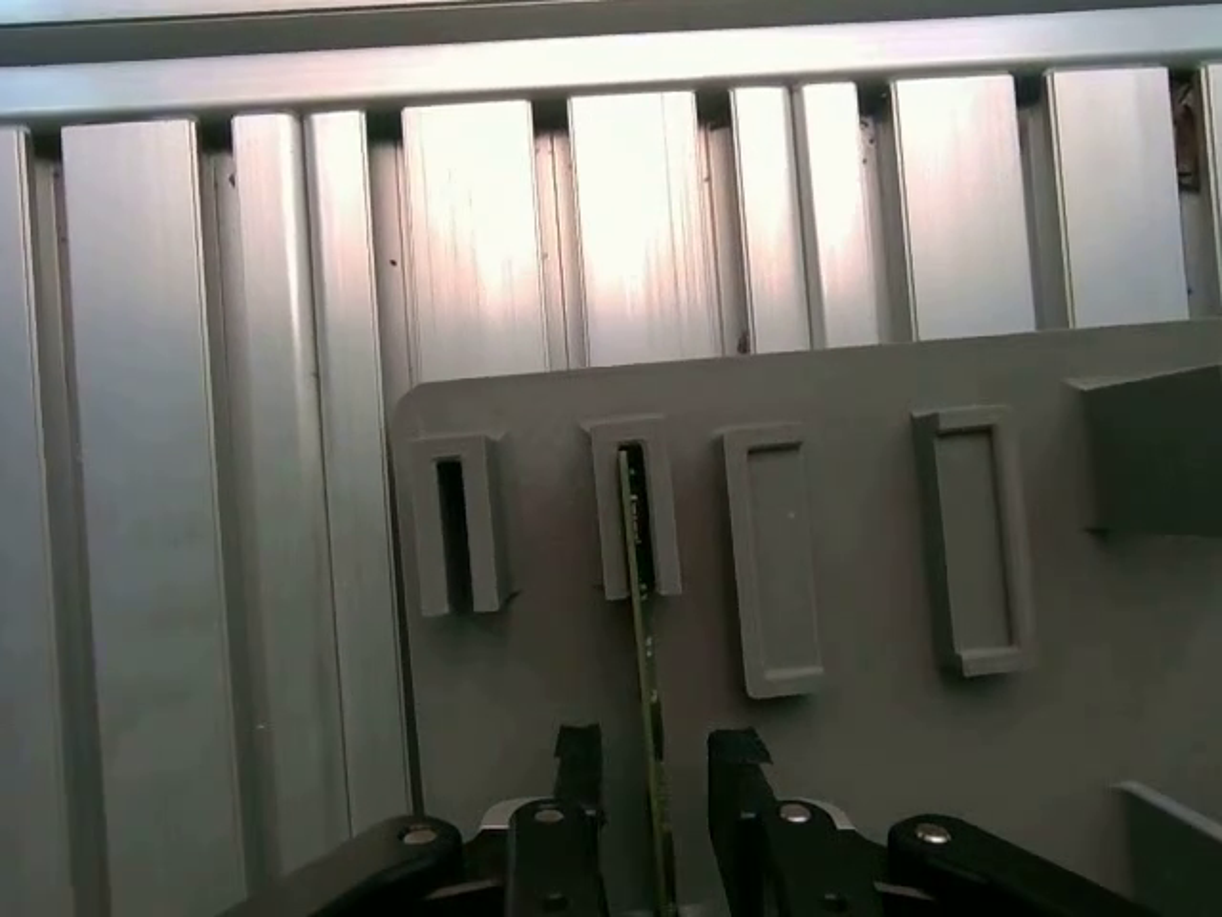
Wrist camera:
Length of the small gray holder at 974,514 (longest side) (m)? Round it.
0.06 m.
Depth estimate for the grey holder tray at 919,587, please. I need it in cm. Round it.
I'd say 17 cm.
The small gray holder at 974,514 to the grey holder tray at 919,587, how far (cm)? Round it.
Estimated: 2 cm.
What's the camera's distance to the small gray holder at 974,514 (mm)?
166 mm.
